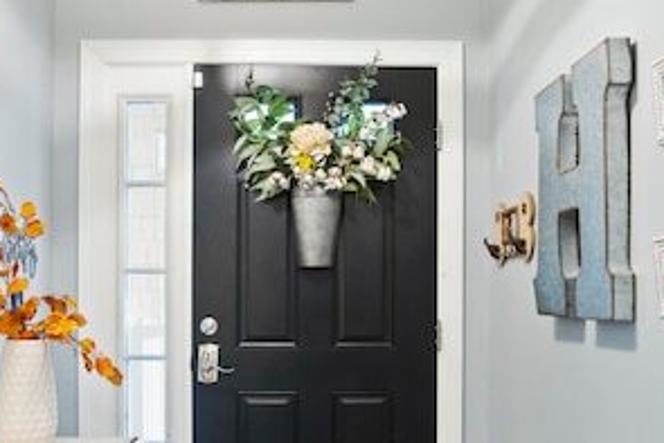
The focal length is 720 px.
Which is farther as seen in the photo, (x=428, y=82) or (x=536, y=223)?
(x=428, y=82)

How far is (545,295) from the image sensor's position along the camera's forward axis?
2154 millimetres

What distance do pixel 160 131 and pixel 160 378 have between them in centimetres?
98

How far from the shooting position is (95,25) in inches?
115

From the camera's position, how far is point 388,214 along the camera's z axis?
9.36 feet

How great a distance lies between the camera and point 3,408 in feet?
5.86

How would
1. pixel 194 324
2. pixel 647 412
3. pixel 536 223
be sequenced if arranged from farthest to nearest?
1. pixel 194 324
2. pixel 536 223
3. pixel 647 412

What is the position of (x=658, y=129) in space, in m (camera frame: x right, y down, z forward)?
(0.70, -0.19, 1.63)

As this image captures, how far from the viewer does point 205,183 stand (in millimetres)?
2826

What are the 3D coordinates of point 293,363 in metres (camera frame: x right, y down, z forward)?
(-0.15, 0.56, 2.77)

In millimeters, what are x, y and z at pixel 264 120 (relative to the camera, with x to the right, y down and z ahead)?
(-265, -381, 2812)

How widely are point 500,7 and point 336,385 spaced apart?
61.2 inches

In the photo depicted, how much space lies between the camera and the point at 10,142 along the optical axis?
2.38 meters

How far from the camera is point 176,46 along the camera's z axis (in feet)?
9.49

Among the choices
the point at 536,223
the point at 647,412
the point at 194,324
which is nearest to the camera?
the point at 647,412

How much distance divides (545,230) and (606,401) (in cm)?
57

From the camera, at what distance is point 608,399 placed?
1.80m

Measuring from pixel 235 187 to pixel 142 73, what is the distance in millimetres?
593

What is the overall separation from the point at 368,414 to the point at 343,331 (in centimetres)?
34

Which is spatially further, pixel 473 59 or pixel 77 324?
pixel 473 59

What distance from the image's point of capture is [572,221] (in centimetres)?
204

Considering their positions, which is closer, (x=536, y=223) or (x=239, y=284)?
(x=536, y=223)

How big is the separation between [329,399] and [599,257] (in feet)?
4.30
